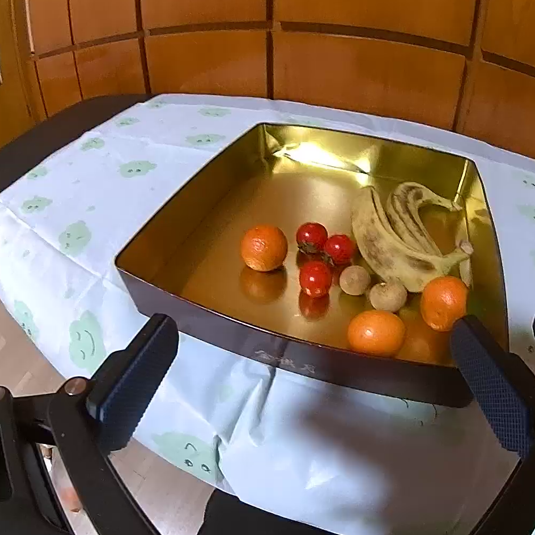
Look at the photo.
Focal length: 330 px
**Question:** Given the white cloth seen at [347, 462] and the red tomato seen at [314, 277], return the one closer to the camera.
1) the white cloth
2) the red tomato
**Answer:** 1)

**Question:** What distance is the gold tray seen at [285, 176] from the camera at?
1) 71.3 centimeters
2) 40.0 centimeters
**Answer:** 2)

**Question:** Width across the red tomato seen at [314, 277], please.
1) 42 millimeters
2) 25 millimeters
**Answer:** 2)

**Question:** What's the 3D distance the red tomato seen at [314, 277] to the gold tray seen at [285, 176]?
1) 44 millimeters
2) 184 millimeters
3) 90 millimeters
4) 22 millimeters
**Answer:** 2)

